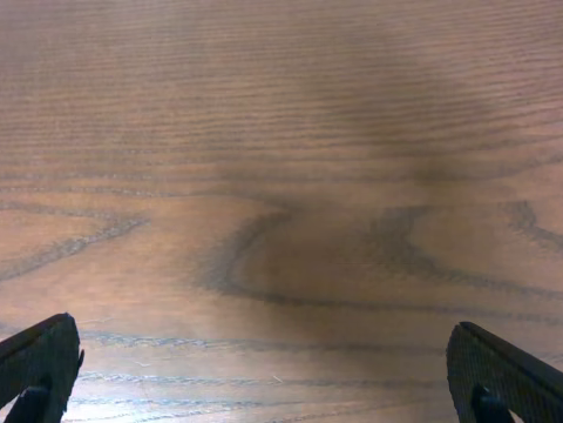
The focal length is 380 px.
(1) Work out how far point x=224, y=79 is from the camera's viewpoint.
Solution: Approx. 236 millimetres.
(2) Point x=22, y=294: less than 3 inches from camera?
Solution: No.
